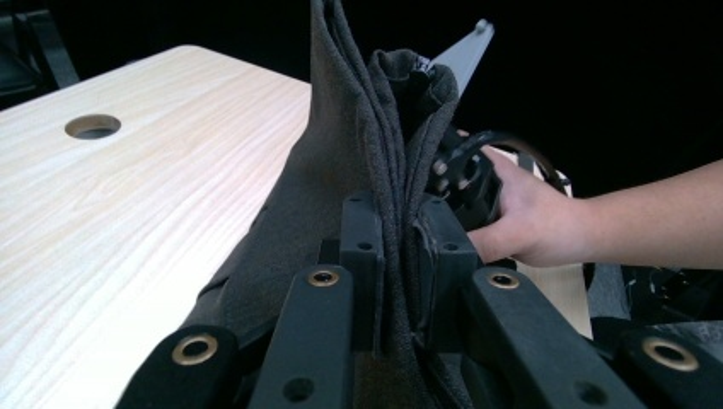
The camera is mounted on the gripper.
estimated depth of the spot at <473, 157>	213mm
estimated depth of the spot at <294, 334>	59mm
estimated depth of the spot at <241, 232>	319mm
estimated depth of the spot at <169, 24>	1384mm
estimated depth of the spot at <203, 273>	283mm
